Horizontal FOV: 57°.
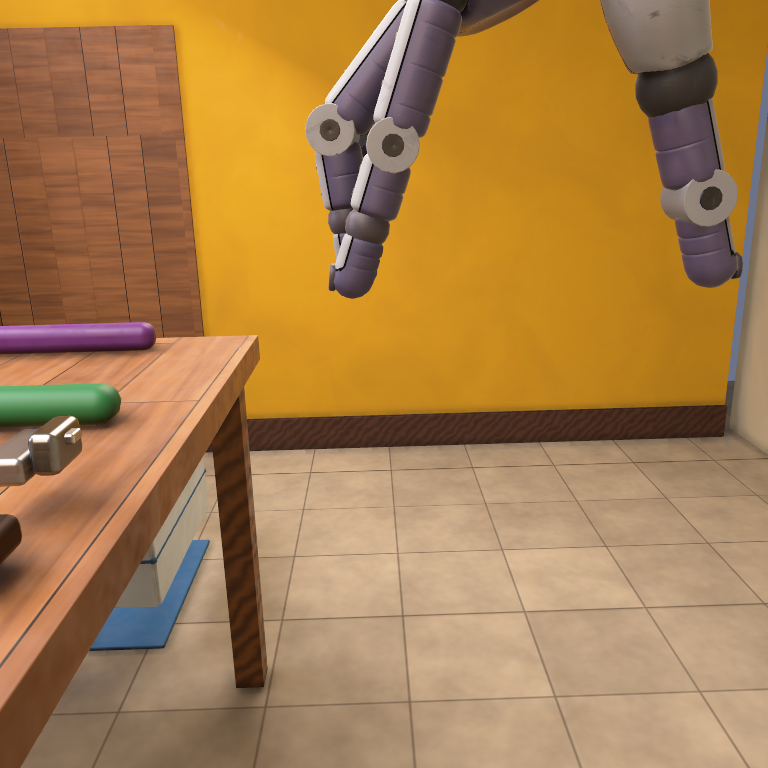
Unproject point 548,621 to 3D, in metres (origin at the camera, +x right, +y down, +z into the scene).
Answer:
(0.398, 0.575, 1.706)

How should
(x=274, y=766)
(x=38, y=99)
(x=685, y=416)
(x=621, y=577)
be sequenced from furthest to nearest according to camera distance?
(x=685, y=416), (x=38, y=99), (x=621, y=577), (x=274, y=766)

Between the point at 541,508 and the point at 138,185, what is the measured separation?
5.901ft

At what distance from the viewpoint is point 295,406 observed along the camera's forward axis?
279.0 cm

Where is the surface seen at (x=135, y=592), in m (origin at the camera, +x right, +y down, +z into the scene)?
(-0.559, 0.469, 1.587)

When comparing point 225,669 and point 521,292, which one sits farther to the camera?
point 521,292

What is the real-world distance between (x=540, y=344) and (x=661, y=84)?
257.2 centimetres

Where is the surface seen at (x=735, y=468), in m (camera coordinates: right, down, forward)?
(1.269, 0.305, 2.545)

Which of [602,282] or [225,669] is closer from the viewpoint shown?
[225,669]

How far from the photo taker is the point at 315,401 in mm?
2786

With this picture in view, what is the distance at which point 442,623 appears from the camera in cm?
170.8

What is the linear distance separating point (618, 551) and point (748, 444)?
3.593 feet

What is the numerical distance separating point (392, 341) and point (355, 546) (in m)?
0.921

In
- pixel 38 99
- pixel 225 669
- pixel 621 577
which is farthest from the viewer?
pixel 38 99

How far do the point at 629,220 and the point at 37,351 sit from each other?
2.115 meters

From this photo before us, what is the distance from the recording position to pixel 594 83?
8.128ft

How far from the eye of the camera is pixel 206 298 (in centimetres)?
266.1

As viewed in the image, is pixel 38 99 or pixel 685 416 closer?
pixel 38 99

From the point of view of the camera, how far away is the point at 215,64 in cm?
243.3

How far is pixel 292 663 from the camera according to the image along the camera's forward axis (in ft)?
5.185

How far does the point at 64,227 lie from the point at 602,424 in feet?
7.145

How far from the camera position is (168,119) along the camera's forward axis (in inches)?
97.18

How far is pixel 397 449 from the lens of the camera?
2799 mm
